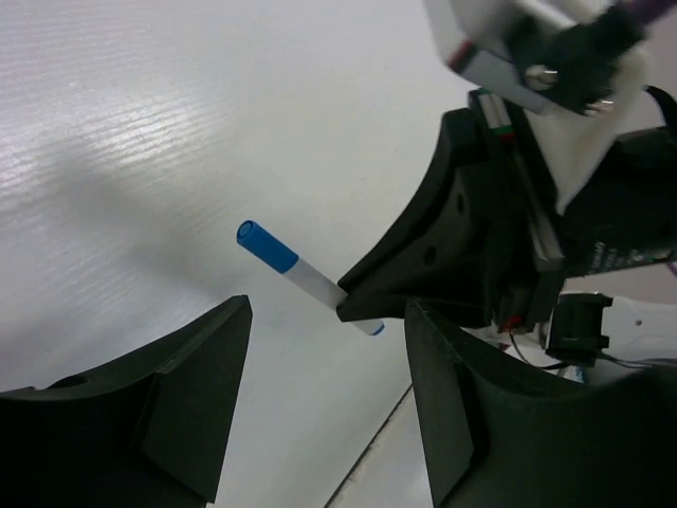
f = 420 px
Point 174,491 or point 28,246: which one is nearer the camera?
A) point 174,491
B) point 28,246
A
Depth to point 266,246, please.
A) 10.0 cm
B) 18.5 cm
B
Between point 121,187 and point 384,425, how far is it?
A) 33.2 cm
B) 73.1 cm
A
How much is the distance from point 266,246 to point 174,491?
A) 23.4 cm
B) 48.7 cm
C) 11.3 cm
C
Work out how far point 121,187 is from the camera's viewpoint.
A) 23.1 cm
B) 14.5 cm
C) 9.1 cm
D) 5.7 cm
A
How far back from the lens is point 451,384?
A) 14.6 cm
B) 8.8 cm
B
how far point 28,246 from point 518,324
A) 23.6 cm
B) 50.7 cm
A
From this vantage point, how far off is point 384,425?
A) 202.2 cm
B) 92.5 cm
C) 42.3 cm
C
